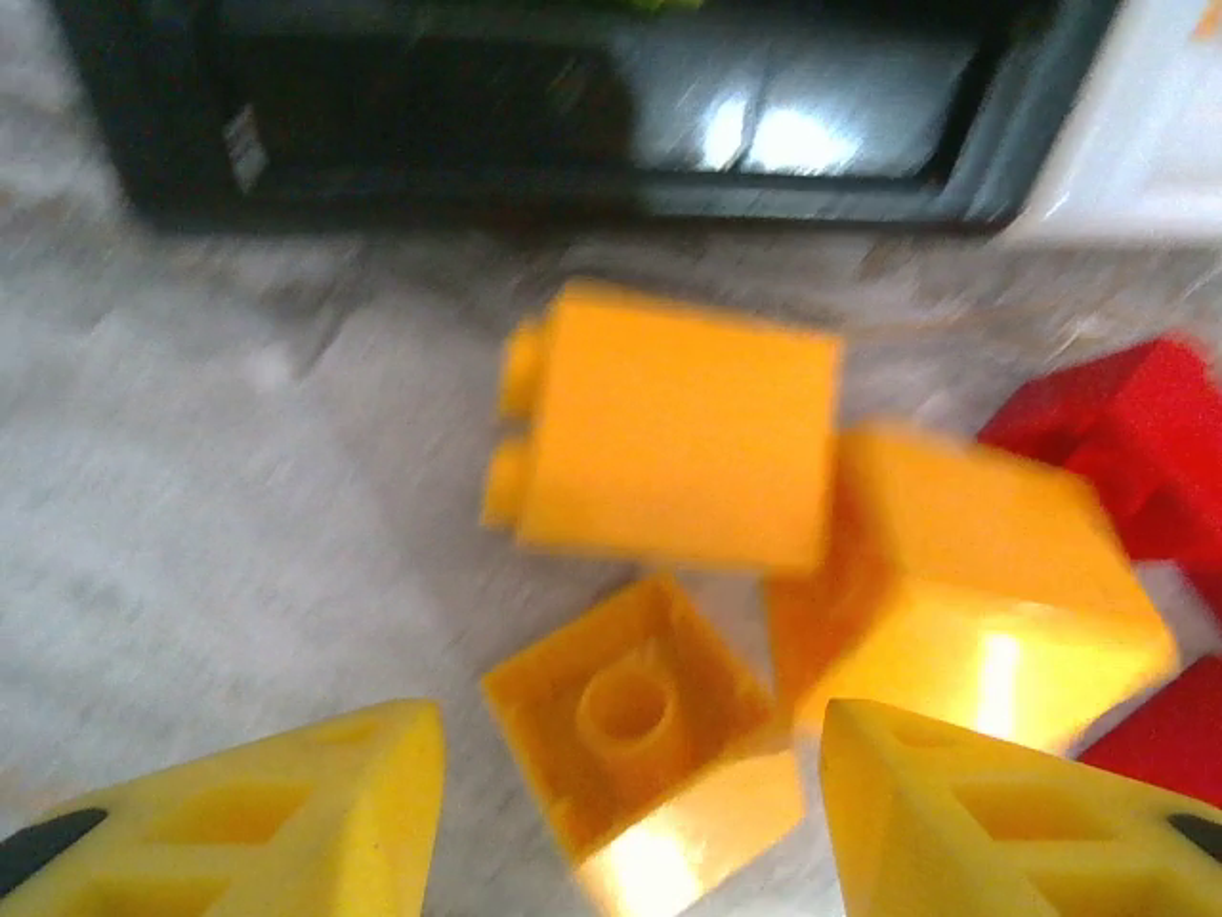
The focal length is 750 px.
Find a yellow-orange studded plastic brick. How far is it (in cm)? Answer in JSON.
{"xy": [652, 746], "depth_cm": 9.1}
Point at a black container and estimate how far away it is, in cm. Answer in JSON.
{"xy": [909, 113], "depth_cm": 9.9}
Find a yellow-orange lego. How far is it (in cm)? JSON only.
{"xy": [978, 600], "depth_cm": 8.8}
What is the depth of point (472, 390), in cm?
12.1
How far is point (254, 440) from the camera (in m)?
0.113
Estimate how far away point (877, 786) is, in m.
0.074
